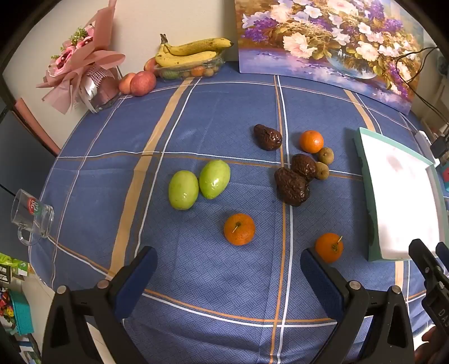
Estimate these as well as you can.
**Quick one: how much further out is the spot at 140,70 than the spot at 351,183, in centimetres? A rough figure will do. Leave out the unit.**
20

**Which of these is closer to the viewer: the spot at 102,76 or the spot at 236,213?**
spot at 236,213

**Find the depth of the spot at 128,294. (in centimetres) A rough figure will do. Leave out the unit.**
6

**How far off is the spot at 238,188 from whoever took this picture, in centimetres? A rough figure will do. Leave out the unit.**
23

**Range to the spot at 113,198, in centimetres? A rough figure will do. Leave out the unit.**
24

